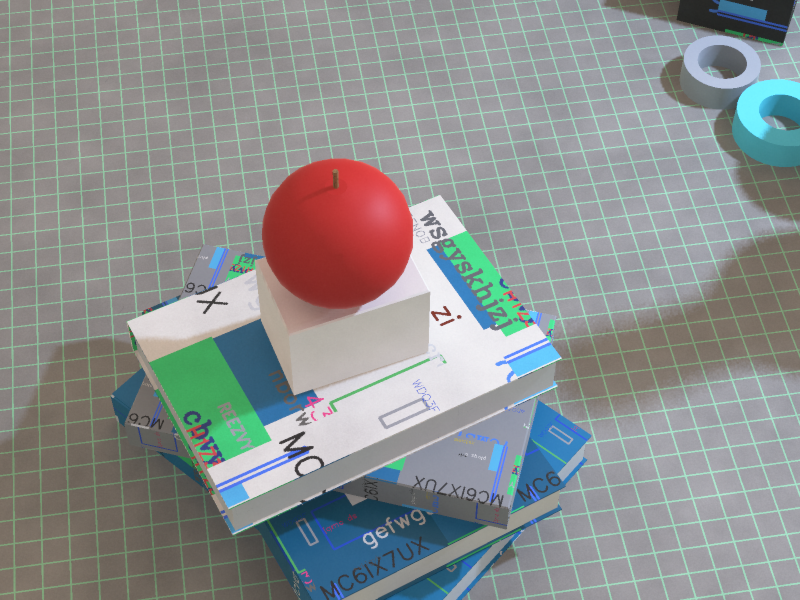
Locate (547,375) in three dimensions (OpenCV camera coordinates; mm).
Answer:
(74, 38, 789)

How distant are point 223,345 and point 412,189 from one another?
0.767ft

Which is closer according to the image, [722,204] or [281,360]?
[281,360]

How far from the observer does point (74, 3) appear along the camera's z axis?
3.549 ft

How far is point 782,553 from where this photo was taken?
0.820 m

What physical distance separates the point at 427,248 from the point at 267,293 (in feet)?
0.364

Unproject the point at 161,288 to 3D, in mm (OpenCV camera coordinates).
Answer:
(-141, -7, 928)

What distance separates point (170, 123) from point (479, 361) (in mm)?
332

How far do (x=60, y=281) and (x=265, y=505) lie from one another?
0.256 metres

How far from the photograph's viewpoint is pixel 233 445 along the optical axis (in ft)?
2.454

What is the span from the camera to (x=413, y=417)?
75.8cm

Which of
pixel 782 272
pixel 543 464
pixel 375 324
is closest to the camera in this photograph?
pixel 375 324

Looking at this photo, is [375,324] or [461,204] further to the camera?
[461,204]

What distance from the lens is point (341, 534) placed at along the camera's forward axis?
2.529 feet

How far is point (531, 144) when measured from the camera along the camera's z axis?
100.1cm

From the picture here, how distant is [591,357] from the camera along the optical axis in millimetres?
898

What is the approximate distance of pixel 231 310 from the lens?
31.42 inches

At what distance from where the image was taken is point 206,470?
757 millimetres

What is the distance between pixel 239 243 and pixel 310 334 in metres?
0.229

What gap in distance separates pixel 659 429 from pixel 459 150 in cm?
23.6

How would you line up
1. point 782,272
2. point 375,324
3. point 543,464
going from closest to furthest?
point 375,324
point 543,464
point 782,272

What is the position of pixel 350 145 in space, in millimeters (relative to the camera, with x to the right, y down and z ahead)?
(-32, -99, 1000)

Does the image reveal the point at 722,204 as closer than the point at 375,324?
No
